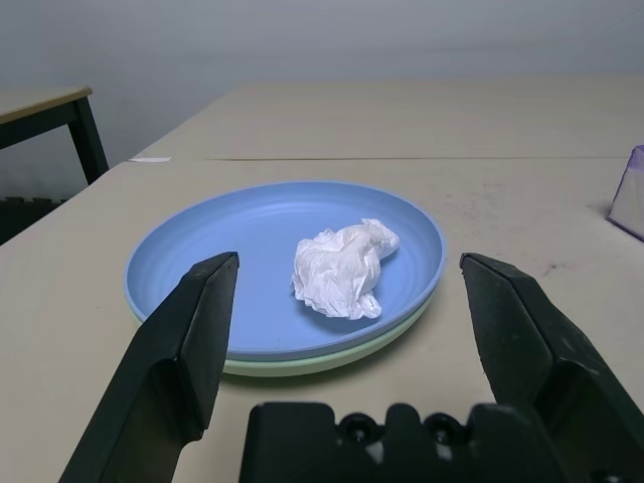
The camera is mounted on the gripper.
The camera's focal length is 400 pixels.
Is the point at (135, 78) nearer the camera than the point at (482, 378), or is it the reverse?
The point at (482, 378).
Is the point at (324, 392) nearer the camera than the point at (579, 56), or is it the reverse?
The point at (324, 392).
Is the point at (314, 101) nearer the camera than the point at (389, 287), or is it the reverse?
The point at (389, 287).
Now find how far the point at (135, 78) is from the point at (324, 392). Roughly is fine. Say it as you would aloud.
One hundred fifty-two centimetres.
Next, the distance between the point at (389, 287) and the point at (314, 101). Roughly is fine. Say it as you would aloud.
Sixty-nine centimetres.
Is the point at (421, 274) more than 10 centimetres from where the picture was taken? Return a boolean.
True
Could you tell me how far apart the point at (579, 56) and the point at (421, 274) really are? Roughly is fine. Say it as you would aloud.
One hundred fourteen centimetres.
